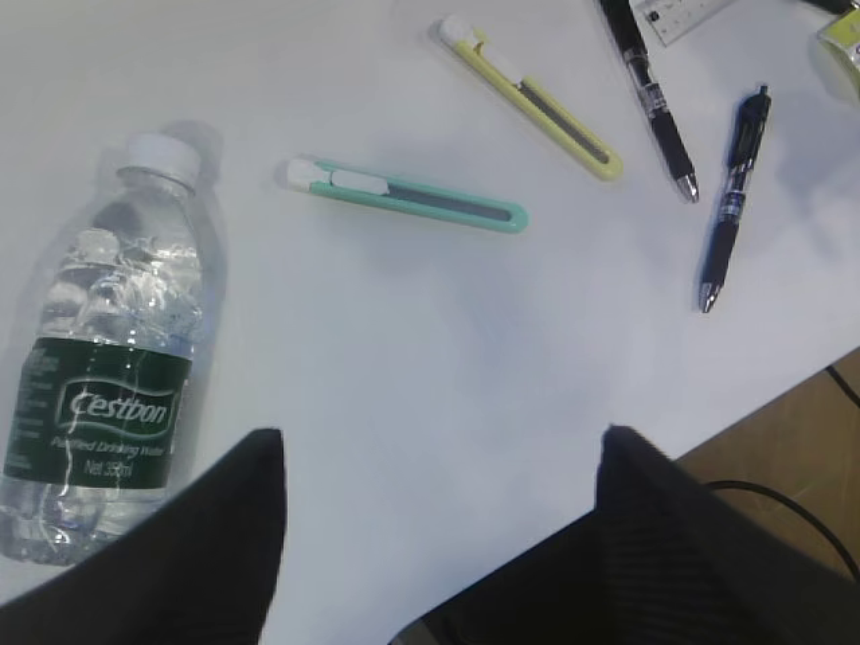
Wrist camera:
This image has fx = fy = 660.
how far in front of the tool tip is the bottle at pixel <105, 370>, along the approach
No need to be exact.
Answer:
127 millimeters.
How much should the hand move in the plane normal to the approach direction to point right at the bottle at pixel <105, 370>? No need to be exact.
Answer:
Left 128 millimeters, then down 44 millimeters.
